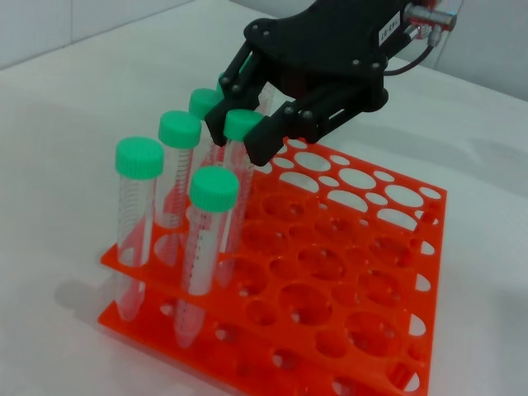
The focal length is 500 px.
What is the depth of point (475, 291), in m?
0.38
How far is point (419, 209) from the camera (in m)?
0.36
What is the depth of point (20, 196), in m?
0.36
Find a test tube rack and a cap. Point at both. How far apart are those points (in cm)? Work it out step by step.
Test tube rack: at (323, 313), depth ≈ 26.1 cm
Cap: at (213, 185), depth ≈ 21.1 cm
Difference in the image plane ≈ 8.4 cm
Depth difference = 26.1 - 21.1 = 5.0 cm
Total distance = sqrt(difference in the image plane^2 + depth difference^2) = sqrt(8.4^2 + 5.0^2) = 9.8 cm
